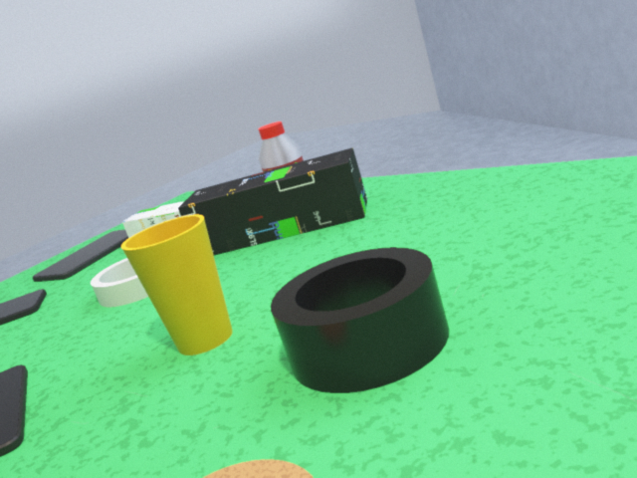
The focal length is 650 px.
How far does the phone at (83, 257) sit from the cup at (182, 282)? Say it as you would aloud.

Four hundred sixty-seven millimetres

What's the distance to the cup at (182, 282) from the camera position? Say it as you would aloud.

Four hundred eighty-eight millimetres

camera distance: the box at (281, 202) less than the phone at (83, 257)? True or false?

True

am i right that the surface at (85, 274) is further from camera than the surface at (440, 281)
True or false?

True

